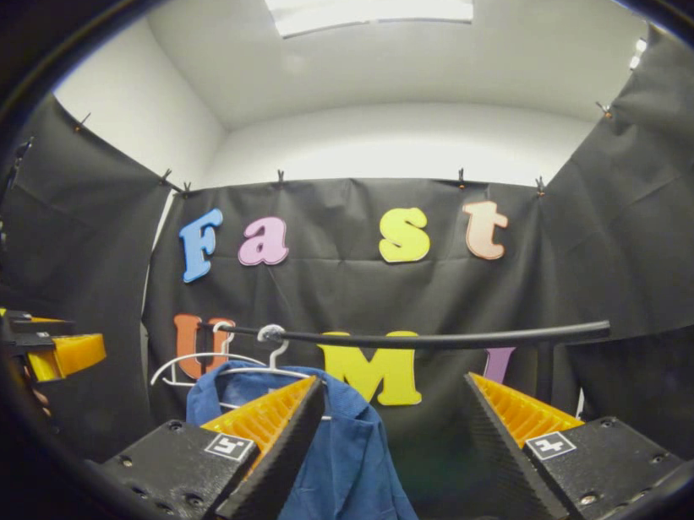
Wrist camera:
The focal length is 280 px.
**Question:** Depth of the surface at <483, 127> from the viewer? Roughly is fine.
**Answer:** approx. 166 centimeters

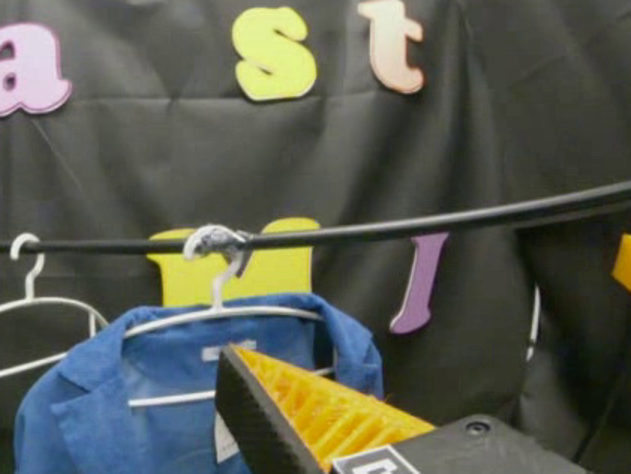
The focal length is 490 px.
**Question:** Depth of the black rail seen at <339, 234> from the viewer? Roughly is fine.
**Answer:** approx. 42 centimeters

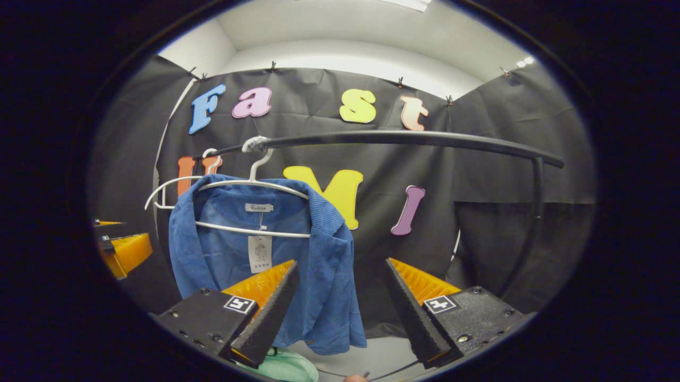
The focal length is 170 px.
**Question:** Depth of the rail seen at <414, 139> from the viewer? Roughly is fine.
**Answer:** approx. 16 centimeters

